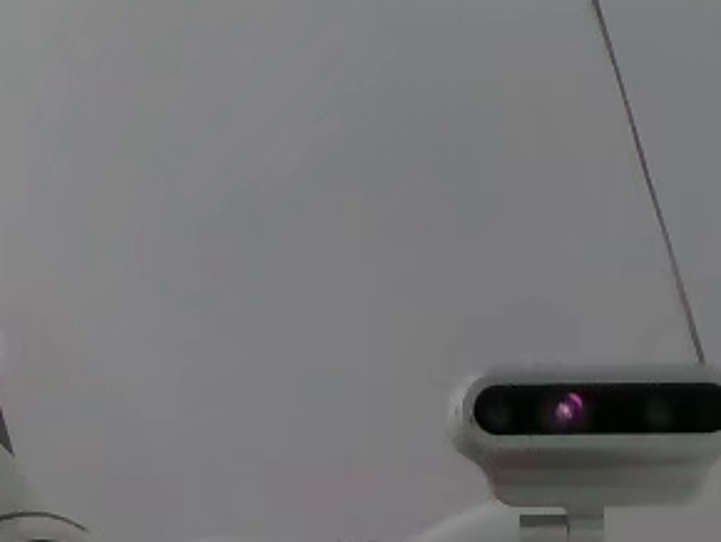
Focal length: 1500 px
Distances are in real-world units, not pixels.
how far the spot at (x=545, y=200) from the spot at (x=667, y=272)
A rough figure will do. Roughly 8 cm
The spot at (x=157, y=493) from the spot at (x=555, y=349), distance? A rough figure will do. Roughly 24 cm
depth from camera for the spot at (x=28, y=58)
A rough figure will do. Roughly 89 cm
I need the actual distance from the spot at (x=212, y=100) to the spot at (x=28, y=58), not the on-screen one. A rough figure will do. Roughly 11 cm
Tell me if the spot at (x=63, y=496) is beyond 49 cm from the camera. Yes
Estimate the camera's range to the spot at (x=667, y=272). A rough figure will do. Roughly 84 cm
